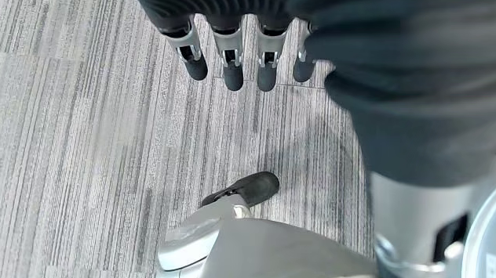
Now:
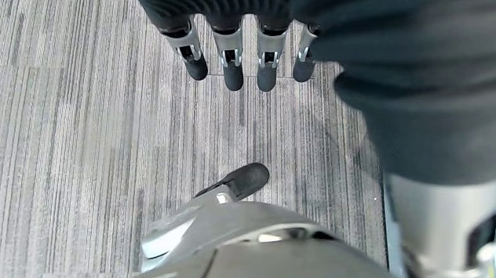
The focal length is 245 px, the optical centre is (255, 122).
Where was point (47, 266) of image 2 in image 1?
[52, 259]
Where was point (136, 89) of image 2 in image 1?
[153, 88]
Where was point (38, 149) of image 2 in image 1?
[52, 140]
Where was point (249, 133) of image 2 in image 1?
[261, 140]
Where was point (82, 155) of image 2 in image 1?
[95, 150]
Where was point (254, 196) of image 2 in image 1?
[262, 205]
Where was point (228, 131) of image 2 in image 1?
[241, 136]
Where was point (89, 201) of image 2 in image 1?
[98, 197]
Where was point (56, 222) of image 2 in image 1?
[64, 215]
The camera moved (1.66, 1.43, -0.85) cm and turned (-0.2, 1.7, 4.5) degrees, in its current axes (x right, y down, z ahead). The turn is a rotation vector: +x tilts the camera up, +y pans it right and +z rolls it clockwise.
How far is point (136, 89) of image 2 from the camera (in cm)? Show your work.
In image 1: (153, 88)
Lens distortion: small
With the camera's turn undone = (153, 88) rotated by (0.2, -1.7, -4.5) degrees = (142, 95)
Shift in x = 142 - 136 = 6 px, too small to triangulate
Estimated depth ≈ 55.8 cm
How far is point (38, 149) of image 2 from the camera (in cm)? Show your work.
In image 1: (52, 140)
Lens distortion: small
With the camera's turn undone = (52, 140) rotated by (0.2, -1.7, -4.5) degrees = (42, 156)
Shift in y = 156 - 149 = 7 px, too small to triangulate
Estimated depth ≈ 52.0 cm
